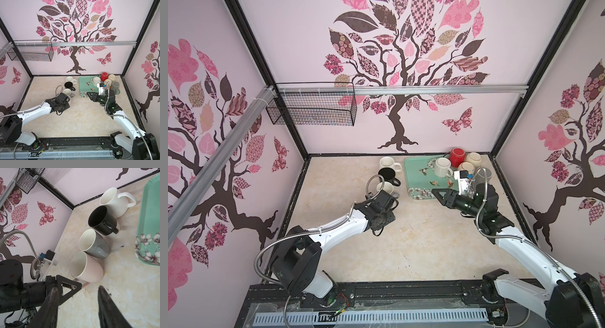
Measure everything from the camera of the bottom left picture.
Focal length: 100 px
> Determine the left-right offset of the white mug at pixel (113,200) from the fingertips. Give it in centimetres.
Right: 13.9 cm
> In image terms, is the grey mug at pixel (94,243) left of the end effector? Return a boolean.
False
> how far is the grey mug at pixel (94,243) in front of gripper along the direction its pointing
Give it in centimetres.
21.4 cm
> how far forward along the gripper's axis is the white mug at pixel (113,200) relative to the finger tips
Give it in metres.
0.324 m
